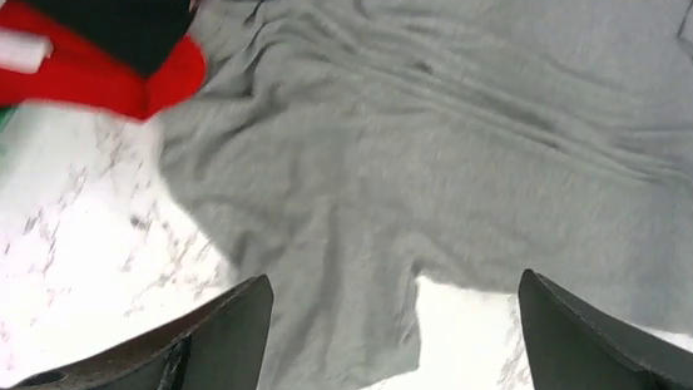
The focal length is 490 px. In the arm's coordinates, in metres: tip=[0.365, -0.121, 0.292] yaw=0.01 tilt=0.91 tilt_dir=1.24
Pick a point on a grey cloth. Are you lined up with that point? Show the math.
Grey cloth: at (406, 117)
Spot straight below the gripper: (262, 235)
Gap right in the image ≈ 0.130 m
Gap up in the image ≈ 0.107 m
Image right, in the arm's axes = (cos(yaw), sin(yaw)) = (cos(0.01), sin(0.01)) = (1.000, 0.010)
Image up, in the arm's axes = (-sin(yaw), cos(yaw)) = (-0.010, 1.000)
Move = gap right × image right + gap up × image up = 0.130 × (1.000, 0.010) + 0.107 × (-0.010, 1.000) = (0.129, 0.108) m
New position = tip + move = (0.365, -0.121) + (0.129, 0.108) = (0.494, -0.013) m
Length of the move = √(0.129² + 0.108²) = 0.168 m
Lined up (within 0.02 m)? 0.168 ≥ 0.02, so no
